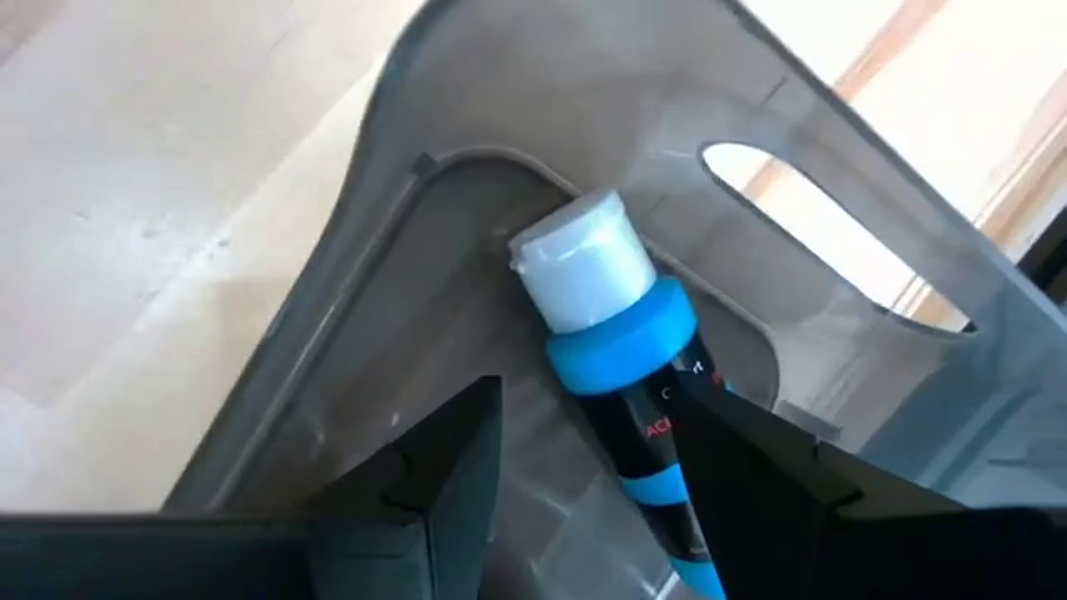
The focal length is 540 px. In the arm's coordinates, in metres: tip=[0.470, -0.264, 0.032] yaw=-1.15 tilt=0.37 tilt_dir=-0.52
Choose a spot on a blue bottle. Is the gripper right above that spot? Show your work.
Blue bottle: at (627, 352)
Going straight down, the gripper lands at: (583, 381)
Offset right in the image ≈ 0.008 m
Offset up in the image ≈ 0.007 m
Image right, in the arm's axes = (cos(yaw), sin(yaw)) = (cos(-1.15), sin(-1.15)) = (0.408, -0.913)
Image up, in the arm's axes = (-sin(yaw), cos(yaw)) = (0.913, 0.408)
Move = offset right · image right + offset up · image up = 0.008 · (0.408, -0.913) + 0.007 · (0.913, 0.408) = (0.010, -0.004) m
Goal = tip + move = (0.470, -0.264) + (0.010, -0.004) = (0.480, -0.268) m
Length of the move = √(0.010² + (-0.004)²) = 0.011 m
Lined up (within 0.02 m)? 0.011 < 0.02, so yes
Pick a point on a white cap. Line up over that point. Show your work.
White cap: at (584, 267)
Going straight down, the gripper lands at: (583, 381)
Offset right in the image ≈ 0.000 m
Offset up in the image ≈ 0.025 m
Image right, in the arm's axes = (cos(yaw), sin(yaw)) = (cos(-1.15), sin(-1.15)) = (0.408, -0.913)
Image up, in the arm's axes = (-sin(yaw), cos(yaw)) = (0.913, 0.408)
Move = offset right · image right + offset up · image up = 0.000 · (0.408, -0.913) + 0.025 · (0.913, 0.408) = (0.023, 0.010) m
Goal = tip + move = (0.470, -0.264) + (0.023, 0.010) = (0.493, -0.254) m
Length of the move = √(0.023² + 0.010²) = 0.025 m
Already lined up (within 0.02 m)? 0.025 ≥ 0.02, so no
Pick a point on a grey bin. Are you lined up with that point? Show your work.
Grey bin: at (551, 99)
Going straight down, the gripper lands at: (583, 381)
Offset right in the image ≈ 0.000 m
Offset up in the image ≈ 0.064 m
Image right, in the arm's axes = (cos(yaw), sin(yaw)) = (cos(-1.15), sin(-1.15)) = (0.408, -0.913)
Image up, in the arm's axes = (-sin(yaw), cos(yaw)) = (0.913, 0.408)
Move = offset right · image right + offset up · image up = 0.000 · (0.408, -0.913) + 0.064 · (0.913, 0.408) = (0.058, 0.026) m
Goal = tip + move = (0.470, -0.264) + (0.058, 0.026) = (0.528, -0.238) m
Length of the move = √(0.058² + 0.026²) = 0.064 m
Lined up (within 0.02 m)? 0.064 ≥ 0.02, so no
